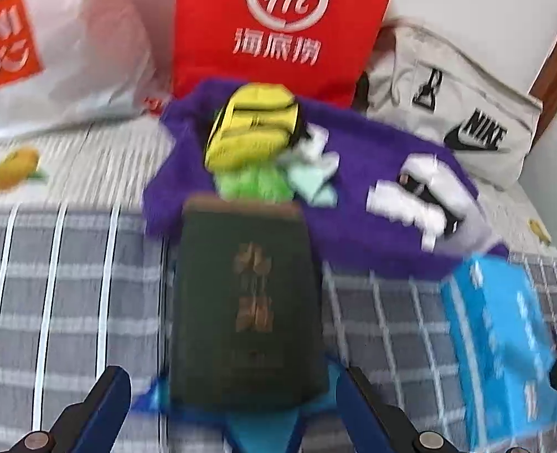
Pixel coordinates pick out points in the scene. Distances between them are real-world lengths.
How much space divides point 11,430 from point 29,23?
305 millimetres

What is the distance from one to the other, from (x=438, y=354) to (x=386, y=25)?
0.411 m

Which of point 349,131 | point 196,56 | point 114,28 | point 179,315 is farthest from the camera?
point 349,131

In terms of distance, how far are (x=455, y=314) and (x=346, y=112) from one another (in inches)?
10.17

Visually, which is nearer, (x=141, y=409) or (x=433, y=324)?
(x=141, y=409)

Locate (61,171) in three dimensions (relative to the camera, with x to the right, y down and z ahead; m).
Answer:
(-0.201, -0.060, 0.273)

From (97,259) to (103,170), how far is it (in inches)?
4.39

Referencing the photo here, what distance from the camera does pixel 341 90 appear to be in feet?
1.320

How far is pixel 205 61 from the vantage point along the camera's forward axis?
355 mm

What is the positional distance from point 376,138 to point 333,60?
110mm

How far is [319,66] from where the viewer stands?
0.373 m

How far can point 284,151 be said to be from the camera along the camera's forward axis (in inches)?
11.11

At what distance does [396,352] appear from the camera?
0.787 feet

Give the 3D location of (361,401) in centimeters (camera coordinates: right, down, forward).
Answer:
(2.6, 4.9, 8.7)

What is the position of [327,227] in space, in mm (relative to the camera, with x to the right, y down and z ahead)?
(36, 0, 250)

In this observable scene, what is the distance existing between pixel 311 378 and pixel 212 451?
0.080m

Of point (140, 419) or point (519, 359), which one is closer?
point (140, 419)

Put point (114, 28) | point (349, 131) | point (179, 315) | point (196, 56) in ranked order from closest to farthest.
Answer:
point (179, 315) < point (114, 28) < point (196, 56) < point (349, 131)

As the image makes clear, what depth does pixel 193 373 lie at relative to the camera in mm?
138

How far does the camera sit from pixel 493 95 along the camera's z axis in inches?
16.10

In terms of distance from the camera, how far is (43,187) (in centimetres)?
25.4

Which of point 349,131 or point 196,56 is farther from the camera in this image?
point 349,131

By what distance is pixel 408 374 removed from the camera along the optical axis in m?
0.230
